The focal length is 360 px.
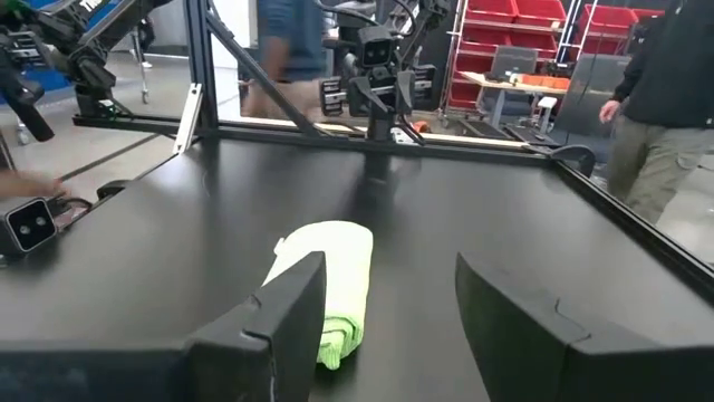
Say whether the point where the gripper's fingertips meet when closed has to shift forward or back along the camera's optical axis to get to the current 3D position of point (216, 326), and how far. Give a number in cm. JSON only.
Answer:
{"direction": "back", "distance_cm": 4.7}

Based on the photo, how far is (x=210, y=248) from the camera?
15.60 inches

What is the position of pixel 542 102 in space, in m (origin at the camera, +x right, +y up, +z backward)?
(1.388, 0.744, -2.681)

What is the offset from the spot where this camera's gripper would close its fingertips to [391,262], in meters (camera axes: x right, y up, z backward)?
(0.028, -0.048, -0.290)

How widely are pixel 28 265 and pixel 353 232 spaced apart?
0.314m

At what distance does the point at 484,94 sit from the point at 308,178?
3163 mm

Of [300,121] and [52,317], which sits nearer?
[52,317]

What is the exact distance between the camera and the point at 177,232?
0.418 m

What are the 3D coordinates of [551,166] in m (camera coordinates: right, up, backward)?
(0.396, 0.072, -0.732)

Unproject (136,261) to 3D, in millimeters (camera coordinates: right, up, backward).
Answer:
(-221, -60, -364)

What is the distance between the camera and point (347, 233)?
0.370m

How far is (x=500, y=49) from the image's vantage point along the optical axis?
11.384 feet

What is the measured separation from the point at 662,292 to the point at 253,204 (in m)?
0.490

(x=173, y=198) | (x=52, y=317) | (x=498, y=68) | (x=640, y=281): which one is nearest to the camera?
(x=52, y=317)

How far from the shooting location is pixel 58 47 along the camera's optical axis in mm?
675

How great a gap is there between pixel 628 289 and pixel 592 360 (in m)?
0.426

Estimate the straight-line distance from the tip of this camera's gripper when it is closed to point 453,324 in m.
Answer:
0.241

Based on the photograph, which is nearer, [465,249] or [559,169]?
[465,249]

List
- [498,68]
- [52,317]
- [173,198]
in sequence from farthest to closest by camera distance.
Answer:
[498,68] > [173,198] > [52,317]

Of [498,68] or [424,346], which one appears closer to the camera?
[424,346]

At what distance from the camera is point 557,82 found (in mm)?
2760

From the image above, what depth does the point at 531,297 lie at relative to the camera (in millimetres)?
75

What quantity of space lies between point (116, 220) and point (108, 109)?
45.5 centimetres

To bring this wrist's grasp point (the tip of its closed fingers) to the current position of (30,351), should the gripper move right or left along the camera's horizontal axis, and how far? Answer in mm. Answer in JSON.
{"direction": "left", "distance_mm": 42}

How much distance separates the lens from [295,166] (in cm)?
63.8

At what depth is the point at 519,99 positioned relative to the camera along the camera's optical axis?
3.040 metres

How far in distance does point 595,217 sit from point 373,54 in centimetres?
41.5
